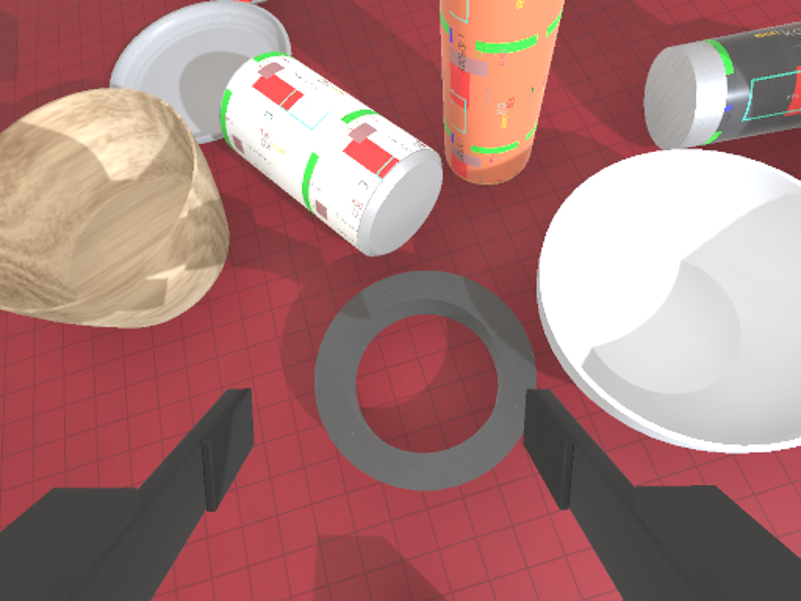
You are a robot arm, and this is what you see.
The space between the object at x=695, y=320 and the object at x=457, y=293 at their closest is 10 mm.
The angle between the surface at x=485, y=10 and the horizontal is 90 deg.
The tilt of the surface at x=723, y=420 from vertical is 42 deg.
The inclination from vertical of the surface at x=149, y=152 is 14 deg.
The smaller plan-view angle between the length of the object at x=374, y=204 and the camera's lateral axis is 42 deg.
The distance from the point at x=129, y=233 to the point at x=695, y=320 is 335 mm.
